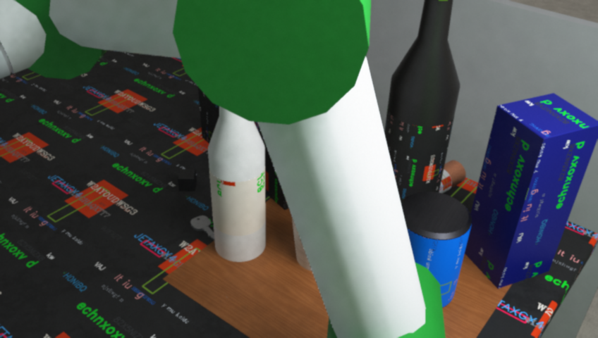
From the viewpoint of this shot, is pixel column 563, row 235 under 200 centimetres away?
yep

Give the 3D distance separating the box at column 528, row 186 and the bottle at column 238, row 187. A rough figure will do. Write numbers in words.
twenty-nine centimetres

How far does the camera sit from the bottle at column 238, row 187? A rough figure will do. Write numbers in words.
sixty-four centimetres

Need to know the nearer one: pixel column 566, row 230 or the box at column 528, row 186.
the box at column 528, row 186

